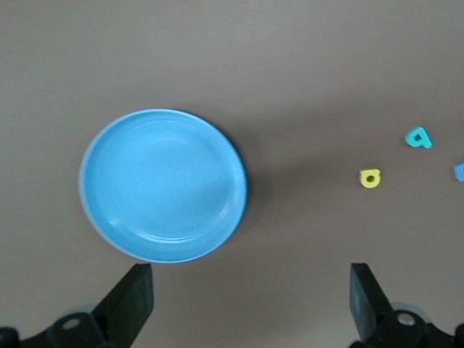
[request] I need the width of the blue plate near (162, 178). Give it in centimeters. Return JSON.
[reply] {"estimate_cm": 19.7}
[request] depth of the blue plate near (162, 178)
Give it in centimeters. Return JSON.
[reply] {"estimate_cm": 42.3}
